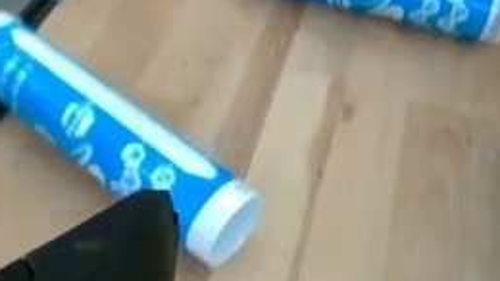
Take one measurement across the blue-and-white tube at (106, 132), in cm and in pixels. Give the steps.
Actual size: about 4.4 cm
Edge pixels: (82, 166), (129, 103)
Size in the image = sqrt((129 - 82)^2 + (166 - 103)^2) = 79 px
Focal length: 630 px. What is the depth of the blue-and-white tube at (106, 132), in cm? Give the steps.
Depth = focal length * actual size / size in the image = 630 * 4.4 / 79 = 35.1 cm
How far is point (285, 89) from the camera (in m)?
0.44
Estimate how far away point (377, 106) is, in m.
0.44
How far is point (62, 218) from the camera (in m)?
0.36
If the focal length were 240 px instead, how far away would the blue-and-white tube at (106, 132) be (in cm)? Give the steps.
Depth = focal length * actual size / size in the image = 240 * 4.4 / 79 = 13.4 cm
